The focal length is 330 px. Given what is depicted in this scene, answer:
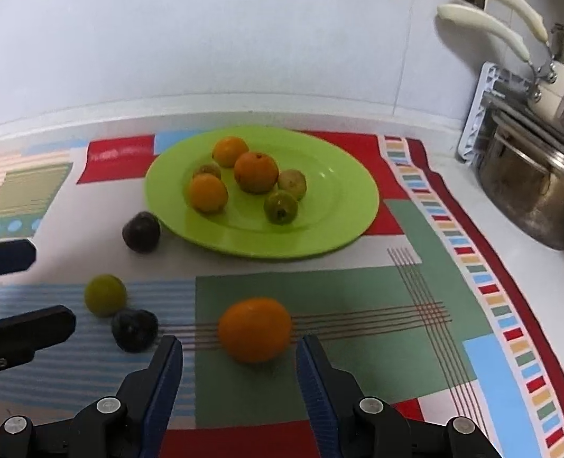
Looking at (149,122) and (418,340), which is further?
(149,122)

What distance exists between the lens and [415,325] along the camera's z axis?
0.687 feet

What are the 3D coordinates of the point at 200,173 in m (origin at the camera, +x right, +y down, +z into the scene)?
(-0.071, -0.050, 0.279)

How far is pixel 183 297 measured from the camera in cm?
20.6

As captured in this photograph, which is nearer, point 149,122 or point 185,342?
point 185,342

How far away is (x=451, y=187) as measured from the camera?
0.377 m

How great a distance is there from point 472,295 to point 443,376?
90 millimetres

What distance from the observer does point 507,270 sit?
26.8 cm

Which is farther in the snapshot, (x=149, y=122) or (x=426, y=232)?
(x=149, y=122)

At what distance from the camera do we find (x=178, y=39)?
1.013 ft

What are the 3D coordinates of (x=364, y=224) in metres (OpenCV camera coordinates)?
(0.067, -0.004, 0.258)

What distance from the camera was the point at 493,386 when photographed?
17.3cm

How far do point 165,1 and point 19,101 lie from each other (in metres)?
0.227

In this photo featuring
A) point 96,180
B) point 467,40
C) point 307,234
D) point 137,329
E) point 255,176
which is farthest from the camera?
point 467,40

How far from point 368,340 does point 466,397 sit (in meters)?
0.082

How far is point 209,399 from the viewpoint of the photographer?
15.5 cm

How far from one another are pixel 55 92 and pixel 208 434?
404 mm

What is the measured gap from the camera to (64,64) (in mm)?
288

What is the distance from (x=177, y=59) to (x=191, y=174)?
0.476 feet

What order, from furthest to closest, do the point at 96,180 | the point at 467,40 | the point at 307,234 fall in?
the point at 467,40 > the point at 96,180 > the point at 307,234

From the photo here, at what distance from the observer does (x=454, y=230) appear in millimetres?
305

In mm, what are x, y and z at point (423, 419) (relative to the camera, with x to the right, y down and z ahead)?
(88, 109, 156)

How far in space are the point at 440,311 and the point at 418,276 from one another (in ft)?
0.119
